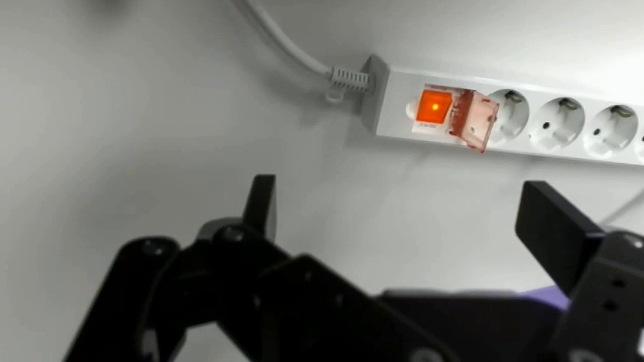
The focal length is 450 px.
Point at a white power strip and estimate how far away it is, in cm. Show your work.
Pixel: (554, 124)
Edge pixels: (529, 154), (541, 87)
Apparent size = sqrt((541 - 529)^2 + (154 - 87)^2) = 68 px
Real size: about 4.8 cm
Distance from the camera = focal length * real size / apparent size = 450 * 4.8 / 68 = 31.8 cm
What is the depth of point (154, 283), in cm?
9.5
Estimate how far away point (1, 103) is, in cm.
29.9
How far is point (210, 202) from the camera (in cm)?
34.6
